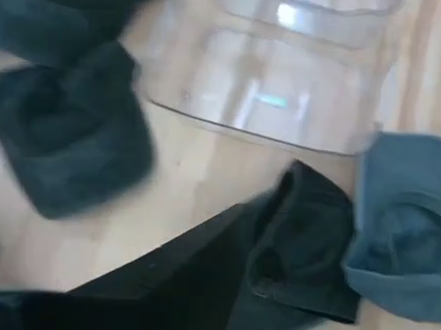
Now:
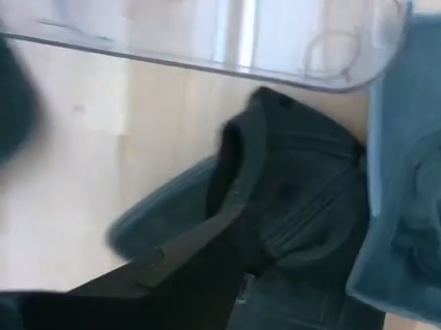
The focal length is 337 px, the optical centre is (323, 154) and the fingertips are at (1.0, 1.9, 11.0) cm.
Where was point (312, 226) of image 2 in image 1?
[314, 248]
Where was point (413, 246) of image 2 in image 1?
[376, 260]
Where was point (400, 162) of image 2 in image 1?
[373, 207]
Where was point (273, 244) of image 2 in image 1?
[288, 260]
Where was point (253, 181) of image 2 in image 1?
[282, 218]
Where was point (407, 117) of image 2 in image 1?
[378, 184]
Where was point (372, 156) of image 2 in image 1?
[358, 201]
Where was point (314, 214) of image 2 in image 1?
[316, 241]
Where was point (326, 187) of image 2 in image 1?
[326, 223]
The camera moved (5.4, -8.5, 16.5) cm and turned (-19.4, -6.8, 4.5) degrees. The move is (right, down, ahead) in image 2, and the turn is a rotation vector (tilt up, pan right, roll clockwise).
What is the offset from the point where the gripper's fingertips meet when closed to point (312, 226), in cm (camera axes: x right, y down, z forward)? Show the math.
In image 1: (314, 248)
Lens distortion: small
Corrected for the turn = (314, 248) rotated by (19.4, 6.8, -4.5) degrees = (357, 131)
Shift in y = 131 - 226 = -95 px
Pixels from centre = 131 - 154 = -23 px
Depth = (focal length * move down - pixels from centre * move ahead) / shift = (337 * (-8.5) - (-23) * 16.5) / (-95) = (-2864.5 - (-379.5)) / (-95) = -2485 / (-95) = 26.2 cm
Right of the camera = (x - centre x) * depth / focal length = (312 - 323) * 26.2 / 337 = -0.9 cm
Down from the camera = (y - centre y) * depth / focal length = (226 - 154) * 26.2 / 337 = 5.6 cm
From the fingertips = (right, down, depth) - fingertips = (-0.9, 5.6, 26.2) - (1.0, 1.9, 11.0) = (-1.9, 3.7, 15.2) cm
Would the fingertips close on that exact spot? no
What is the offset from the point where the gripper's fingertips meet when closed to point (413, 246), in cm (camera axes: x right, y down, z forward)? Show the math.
In image 1: (376, 260)
Lens distortion: small
Corrected for the turn = (376, 260) rotated by (19.4, 6.8, -4.5) degrees = (419, 138)
Shift in y = 138 - 246 = -108 px
Pixels from centre = 138 - 154 = -16 px
Depth = (focal length * move down - pixels from centre * move ahead) / shift = (337 * (-8.5) - (-16) * 16.5) / (-108) = (-2864.5 - (-264)) / (-108) = -2600.5 / (-108) = 24.1 cm
Right of the camera = (x - centre x) * depth / focal length = (413 - 323) * 24.1 / 337 = 6.4 cm
Down from the camera = (y - centre y) * depth / focal length = (246 - 154) * 24.1 / 337 = 6.6 cm
From the fingertips = (right, down, depth) - fingertips = (6.4, 6.6, 24.1) - (1.0, 1.9, 11.0) = (5.4, 4.7, 13.1) cm
Would the fingertips close on that exact spot? no
